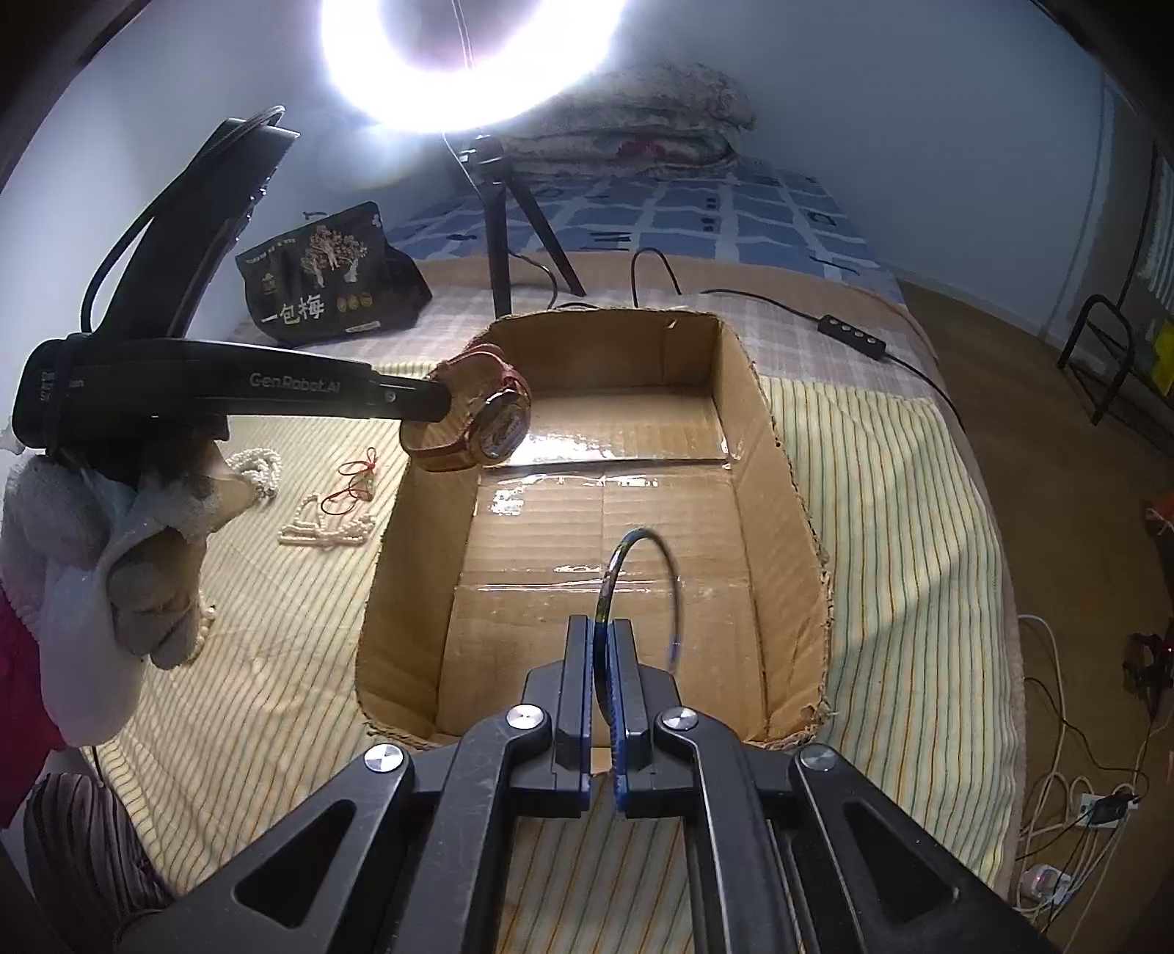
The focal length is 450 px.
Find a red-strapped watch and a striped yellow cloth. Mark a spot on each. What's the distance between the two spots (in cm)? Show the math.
Red-strapped watch: pixel (486, 422), depth ≈ 17.8 cm
Striped yellow cloth: pixel (234, 737), depth ≈ 18.6 cm
Gap in the image plane ≈ 24.8 cm
Depth gap = 18.6 − 17.8 = 0.8 cm
Distance = √(gap in the image plane² + depth gap²) = √(24.8² + 0.8²) = 24.8 cm
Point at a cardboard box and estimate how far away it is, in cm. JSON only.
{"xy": [650, 428], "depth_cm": 29.2}
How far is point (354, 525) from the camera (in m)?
0.270
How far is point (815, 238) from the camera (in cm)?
61.4
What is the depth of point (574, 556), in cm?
24.2
